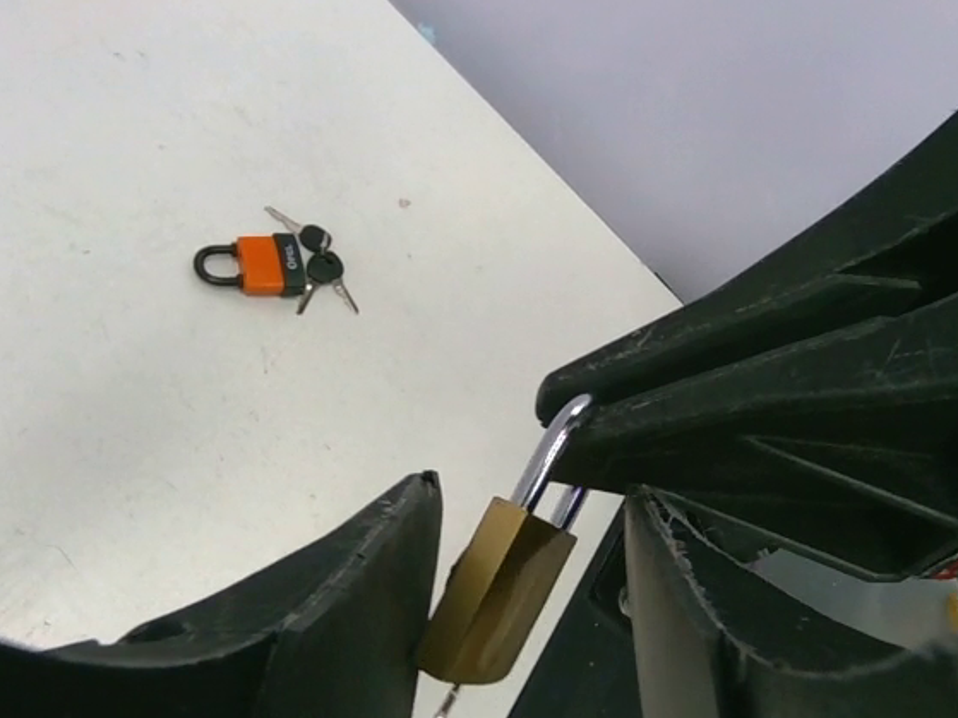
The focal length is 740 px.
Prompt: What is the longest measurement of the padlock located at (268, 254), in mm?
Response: About 74 mm, I think.

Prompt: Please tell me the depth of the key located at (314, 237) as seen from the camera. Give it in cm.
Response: The depth is 57.7 cm.

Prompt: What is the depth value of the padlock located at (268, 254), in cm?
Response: Roughly 53.4 cm from the viewpoint.

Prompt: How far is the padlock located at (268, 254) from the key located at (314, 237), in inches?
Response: I'd say 2.1 in.

